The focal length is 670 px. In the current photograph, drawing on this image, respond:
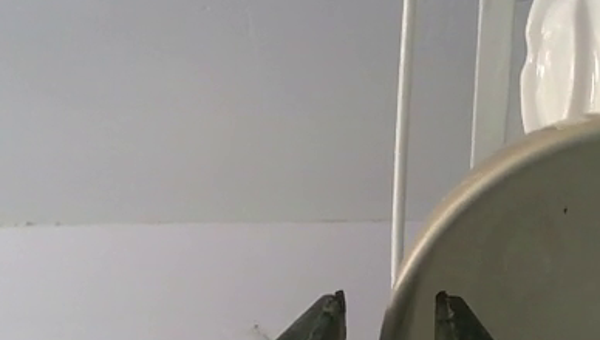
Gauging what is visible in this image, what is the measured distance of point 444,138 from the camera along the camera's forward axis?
2.014ft

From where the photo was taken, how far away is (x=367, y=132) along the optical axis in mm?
619

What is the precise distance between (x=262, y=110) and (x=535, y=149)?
1.596 ft

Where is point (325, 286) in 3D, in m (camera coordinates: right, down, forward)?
(0.029, 0.128, 0.733)

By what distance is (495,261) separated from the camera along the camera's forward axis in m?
0.145

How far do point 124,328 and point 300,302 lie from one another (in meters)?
0.184

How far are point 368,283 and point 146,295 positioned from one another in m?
0.238

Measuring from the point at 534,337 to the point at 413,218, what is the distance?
599 millimetres

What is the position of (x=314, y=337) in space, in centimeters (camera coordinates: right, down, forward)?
(0.3, 2.9, 11.4)

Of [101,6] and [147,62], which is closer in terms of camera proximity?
[101,6]

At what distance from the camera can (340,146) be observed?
639 mm

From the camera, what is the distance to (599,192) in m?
0.137

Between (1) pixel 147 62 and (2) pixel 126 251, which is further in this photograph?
(2) pixel 126 251

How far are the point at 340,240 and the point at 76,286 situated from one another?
0.940 ft

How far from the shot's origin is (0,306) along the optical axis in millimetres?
759

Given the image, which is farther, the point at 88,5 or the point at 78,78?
the point at 78,78

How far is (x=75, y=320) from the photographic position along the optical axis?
0.743m

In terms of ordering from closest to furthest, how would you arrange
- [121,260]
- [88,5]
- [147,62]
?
[88,5] → [147,62] → [121,260]

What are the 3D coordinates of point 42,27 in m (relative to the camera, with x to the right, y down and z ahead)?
(-0.182, -0.101, 0.537)

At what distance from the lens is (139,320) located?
0.736m

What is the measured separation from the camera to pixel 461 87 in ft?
1.805

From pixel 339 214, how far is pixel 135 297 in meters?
0.235

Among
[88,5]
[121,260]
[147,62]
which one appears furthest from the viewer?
[121,260]
